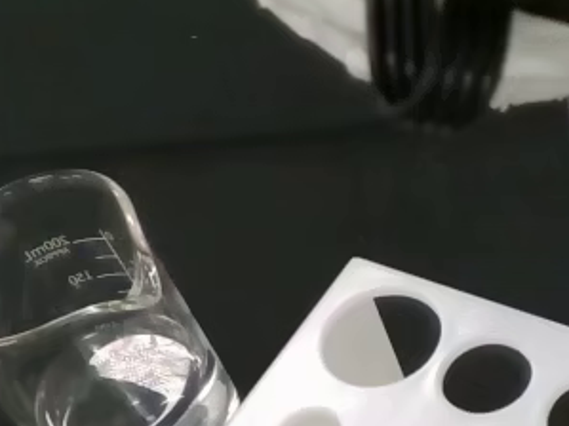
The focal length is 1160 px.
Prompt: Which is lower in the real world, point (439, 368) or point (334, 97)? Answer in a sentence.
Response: Point (334, 97) is lower.

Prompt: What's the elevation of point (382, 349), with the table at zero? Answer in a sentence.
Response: Its height is 69 millimeters.

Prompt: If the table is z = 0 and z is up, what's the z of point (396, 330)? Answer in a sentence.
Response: It's 67 millimeters up.

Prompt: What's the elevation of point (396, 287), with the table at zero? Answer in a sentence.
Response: Its height is 87 millimeters.

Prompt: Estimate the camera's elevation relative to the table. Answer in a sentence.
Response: The camera is at 310 millimeters.

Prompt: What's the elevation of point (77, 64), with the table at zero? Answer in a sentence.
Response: It's 0 millimeters up.

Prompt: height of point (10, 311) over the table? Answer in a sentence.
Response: Its height is 65 millimeters.

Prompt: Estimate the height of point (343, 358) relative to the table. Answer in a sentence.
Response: It's 79 millimeters up.

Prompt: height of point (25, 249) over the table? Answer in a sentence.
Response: Its height is 77 millimeters.

